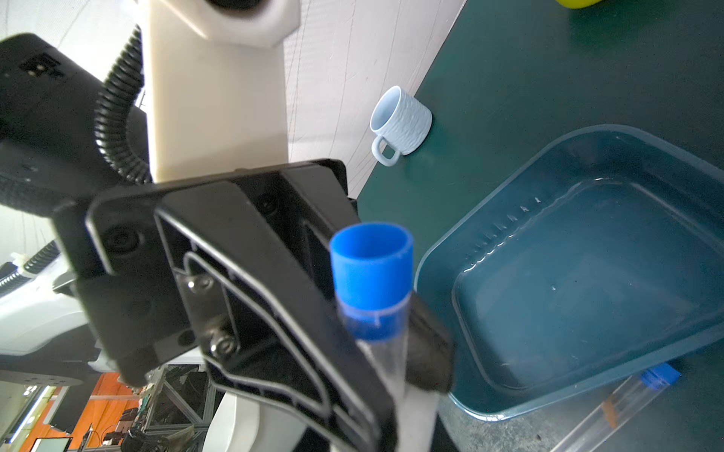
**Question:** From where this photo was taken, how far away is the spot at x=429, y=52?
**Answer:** Estimated at 58.0cm.

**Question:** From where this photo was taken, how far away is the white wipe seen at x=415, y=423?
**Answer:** Estimated at 6.2cm.

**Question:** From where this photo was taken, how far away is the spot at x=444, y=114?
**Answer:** Estimated at 48.3cm.

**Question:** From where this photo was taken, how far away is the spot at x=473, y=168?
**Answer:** Estimated at 38.5cm.

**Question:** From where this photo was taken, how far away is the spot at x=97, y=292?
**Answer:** Estimated at 7.7cm.

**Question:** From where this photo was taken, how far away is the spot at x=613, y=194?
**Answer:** Estimated at 23.8cm.

